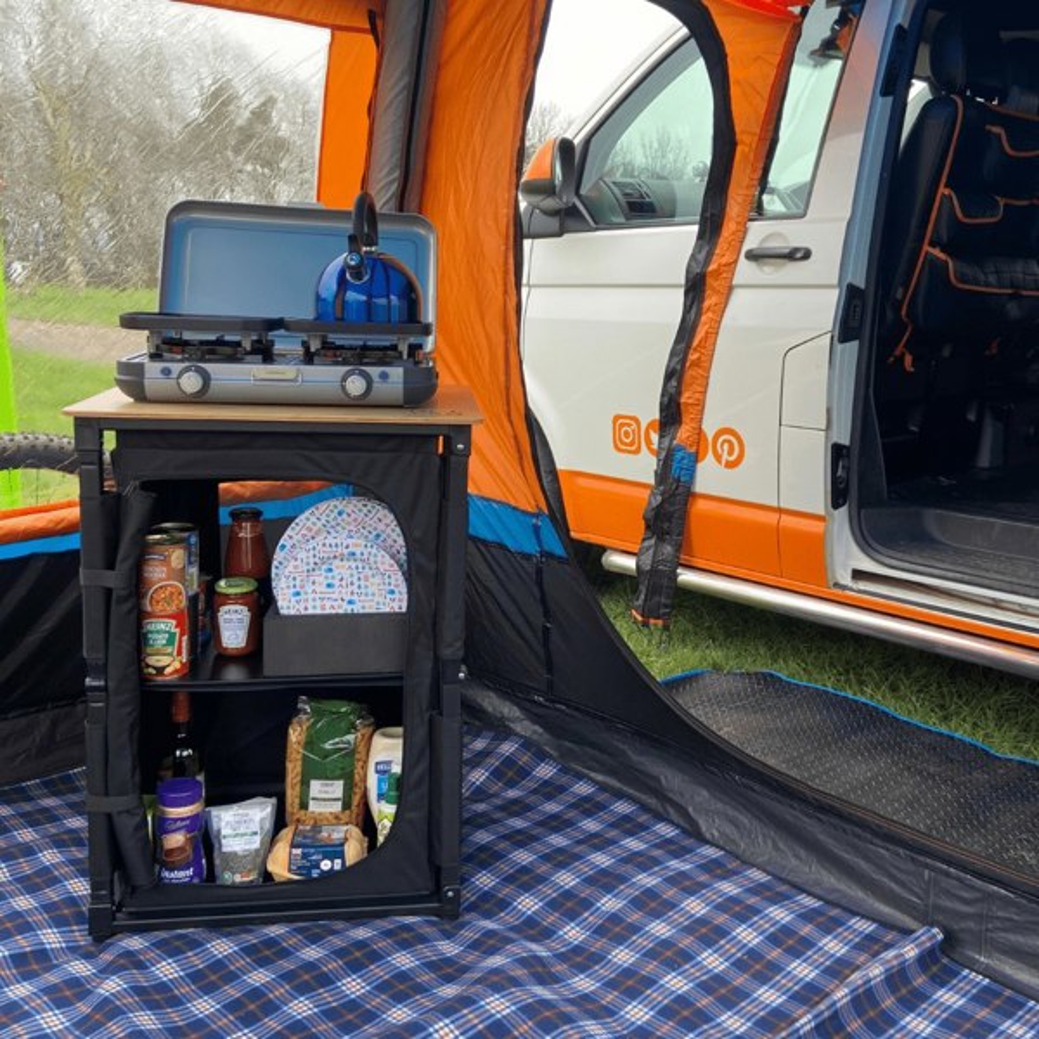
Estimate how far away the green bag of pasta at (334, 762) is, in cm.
228.3
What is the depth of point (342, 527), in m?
2.22
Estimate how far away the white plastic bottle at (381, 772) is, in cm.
227.1
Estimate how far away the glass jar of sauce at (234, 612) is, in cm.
218.0
